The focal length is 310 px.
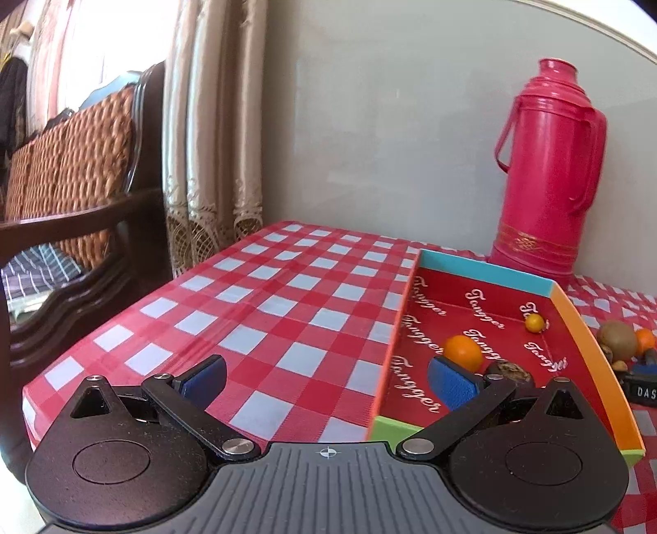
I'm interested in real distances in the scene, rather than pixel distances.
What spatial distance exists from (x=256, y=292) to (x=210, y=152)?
1.105ft

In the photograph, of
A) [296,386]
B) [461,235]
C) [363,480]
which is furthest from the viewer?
[461,235]

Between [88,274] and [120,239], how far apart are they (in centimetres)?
10.9

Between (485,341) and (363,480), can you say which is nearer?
(363,480)

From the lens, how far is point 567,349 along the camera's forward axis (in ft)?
0.688

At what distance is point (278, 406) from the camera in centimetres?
19.1

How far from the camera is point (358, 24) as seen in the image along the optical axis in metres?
0.434

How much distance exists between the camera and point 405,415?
185 mm

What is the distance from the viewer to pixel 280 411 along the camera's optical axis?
18.7cm

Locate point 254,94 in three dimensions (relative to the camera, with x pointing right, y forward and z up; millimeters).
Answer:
(-141, 497, 363)

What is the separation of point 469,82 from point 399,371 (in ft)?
1.671

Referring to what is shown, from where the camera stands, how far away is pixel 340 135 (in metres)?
0.541

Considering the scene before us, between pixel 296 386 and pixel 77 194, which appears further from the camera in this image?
pixel 77 194

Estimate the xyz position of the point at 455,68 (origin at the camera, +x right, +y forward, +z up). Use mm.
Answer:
(230, 415, 387)

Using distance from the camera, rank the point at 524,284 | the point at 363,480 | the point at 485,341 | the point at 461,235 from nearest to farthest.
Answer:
the point at 363,480, the point at 485,341, the point at 524,284, the point at 461,235

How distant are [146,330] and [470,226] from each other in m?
0.532

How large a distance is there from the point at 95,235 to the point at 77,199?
6.57 inches

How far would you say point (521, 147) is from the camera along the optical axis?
0.344 metres

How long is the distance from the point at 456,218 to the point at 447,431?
52.8 centimetres

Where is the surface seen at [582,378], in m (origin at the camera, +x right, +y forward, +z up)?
(0.204, 0.172, -0.076)

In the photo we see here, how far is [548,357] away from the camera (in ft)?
0.786

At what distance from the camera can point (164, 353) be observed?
223mm
